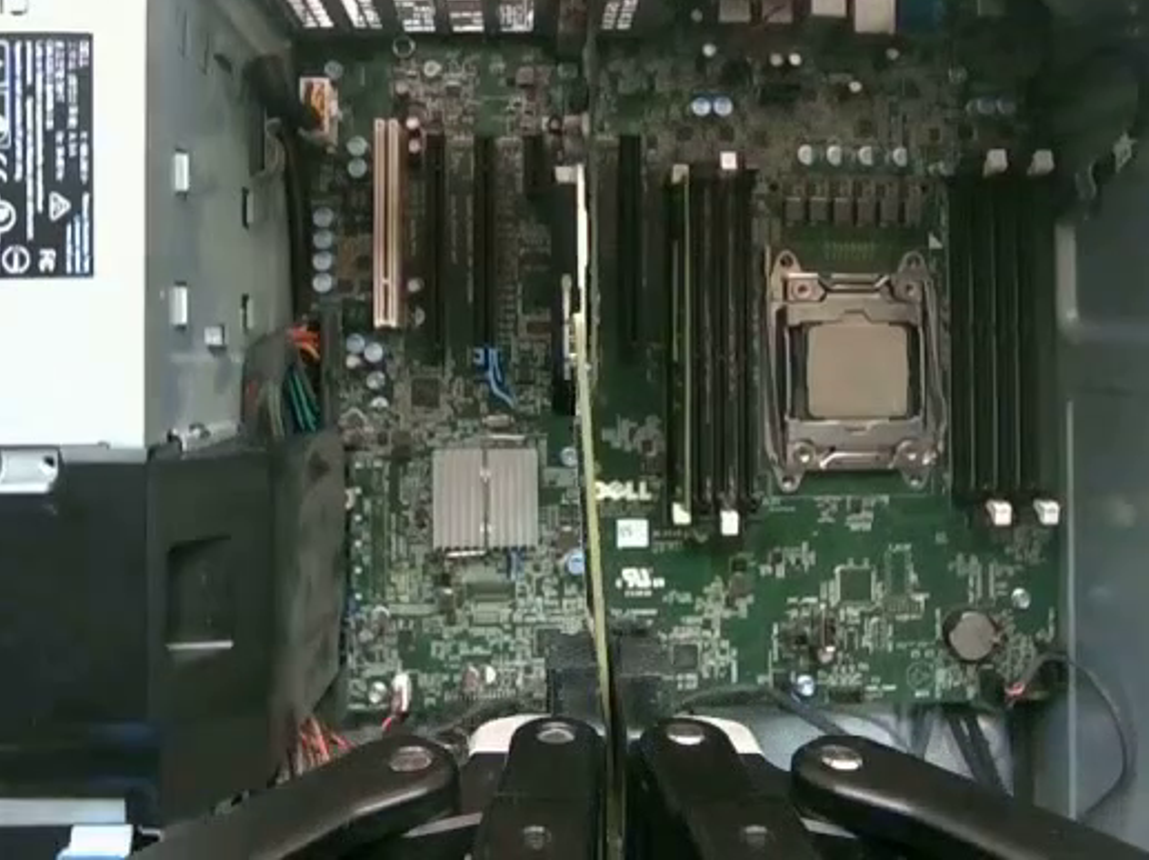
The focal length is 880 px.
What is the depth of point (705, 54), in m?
0.374
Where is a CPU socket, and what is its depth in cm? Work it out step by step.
Position in the image: (854, 347)
Opposite edges: (855, 274), (855, 470)
Size in pixels = 470 - 274 = 196 px
Actual size ≈ 8.3 cm
Distance = focal length * actual size / size in pixels = 880 * 8.3 / 196 = 37.3 cm
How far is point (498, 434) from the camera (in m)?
0.373
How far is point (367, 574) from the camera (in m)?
0.372
